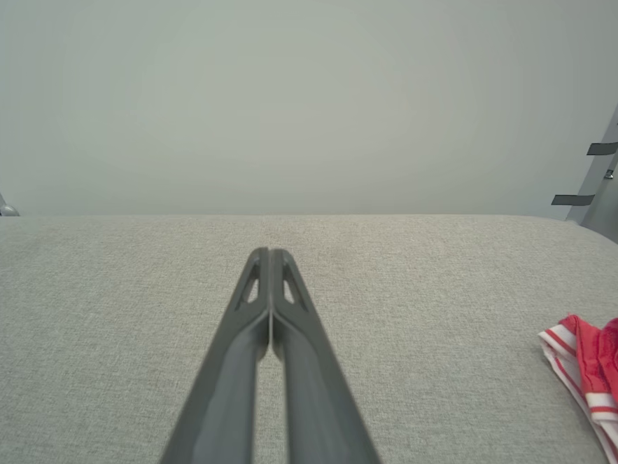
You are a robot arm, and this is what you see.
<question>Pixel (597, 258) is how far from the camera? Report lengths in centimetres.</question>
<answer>39.0 centimetres</answer>
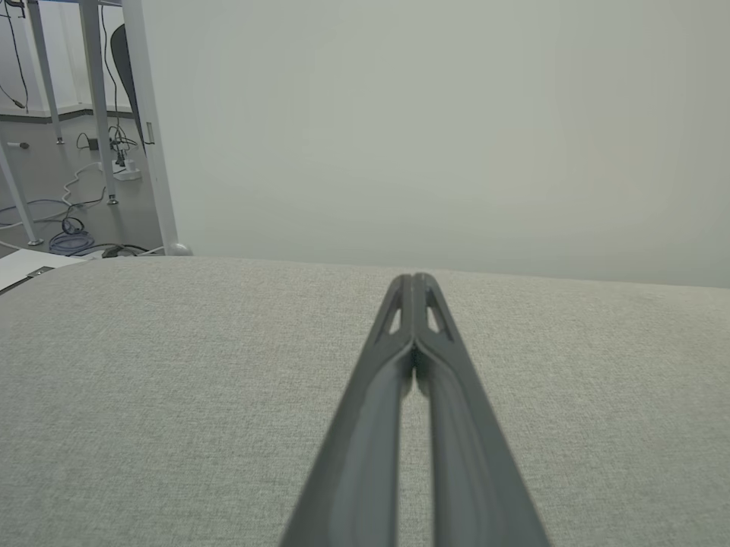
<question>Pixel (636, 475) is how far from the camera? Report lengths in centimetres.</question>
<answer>22.2 centimetres</answer>
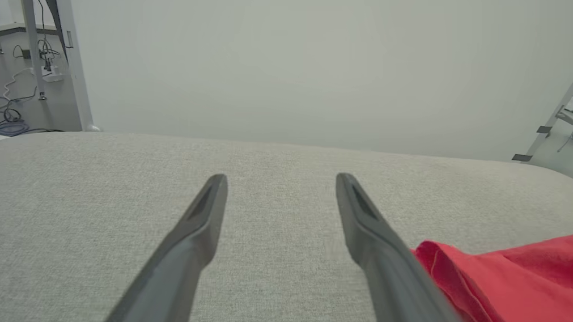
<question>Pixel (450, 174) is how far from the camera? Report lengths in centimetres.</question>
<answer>45.5 centimetres</answer>
